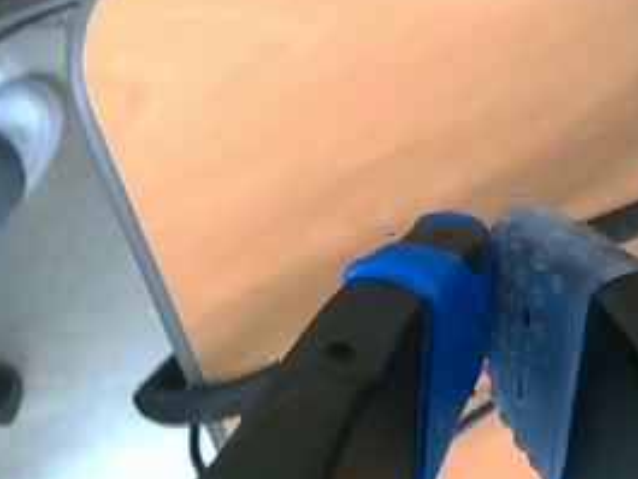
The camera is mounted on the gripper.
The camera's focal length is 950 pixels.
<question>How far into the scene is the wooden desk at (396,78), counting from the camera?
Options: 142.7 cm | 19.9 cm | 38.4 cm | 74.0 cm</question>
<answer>38.4 cm</answer>
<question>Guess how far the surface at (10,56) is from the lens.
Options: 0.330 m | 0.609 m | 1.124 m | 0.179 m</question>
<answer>1.124 m</answer>
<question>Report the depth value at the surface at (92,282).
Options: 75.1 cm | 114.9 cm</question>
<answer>114.9 cm</answer>
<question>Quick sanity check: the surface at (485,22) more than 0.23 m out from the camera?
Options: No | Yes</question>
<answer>Yes</answer>
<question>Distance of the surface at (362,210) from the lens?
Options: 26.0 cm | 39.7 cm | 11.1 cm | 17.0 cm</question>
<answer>39.7 cm</answer>
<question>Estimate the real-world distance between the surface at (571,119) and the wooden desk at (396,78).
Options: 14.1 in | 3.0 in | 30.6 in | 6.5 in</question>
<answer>3.0 in</answer>
